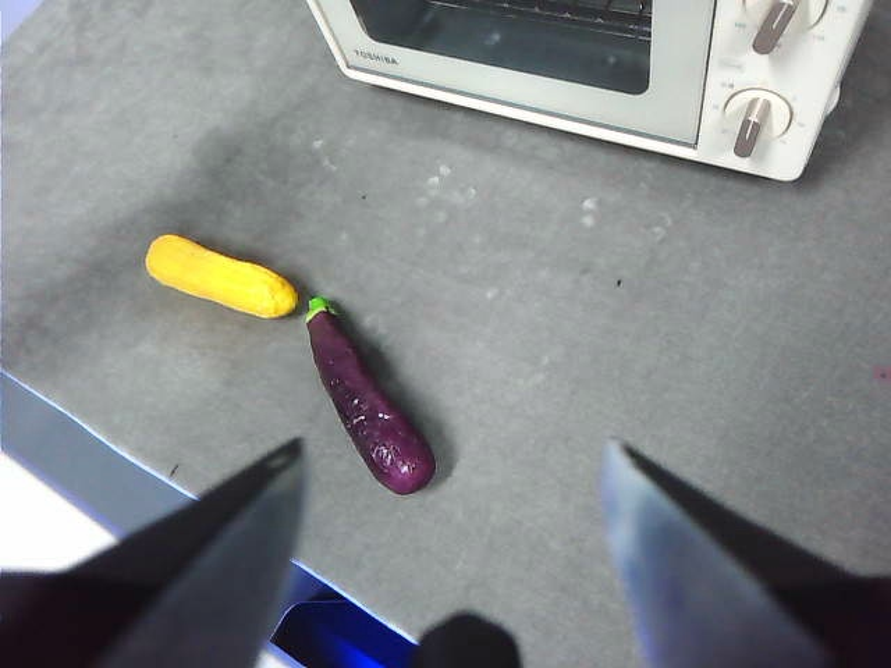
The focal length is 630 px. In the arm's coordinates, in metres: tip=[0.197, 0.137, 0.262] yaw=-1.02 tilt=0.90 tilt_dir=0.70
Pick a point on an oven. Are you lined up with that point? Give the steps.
Oven: pixel (682, 68)
Spot straight below the gripper: (536, 600)
Error right in the image ≈ 0.106 m
Error up in the image ≈ 0.267 m
Image right, in the arm's axes = (cos(yaw), sin(yaw)) = (cos(-1.02), sin(-1.02)) = (0.523, -0.852)
Image up, in the arm's axes = (-sin(yaw), cos(yaw)) = (0.852, 0.523)
Move = error right × image right + error up × image up = 0.106 × (0.523, -0.852) + 0.267 × (0.852, 0.523) = (0.283, 0.049) m
Goal = tip + move = (0.197, 0.137) + (0.283, 0.049) = (0.480, 0.186) m
Distance to move = √(0.283² + 0.049²) = 0.287 m
Lined up (within 0.02 m)? 0.287 ≥ 0.02, so no
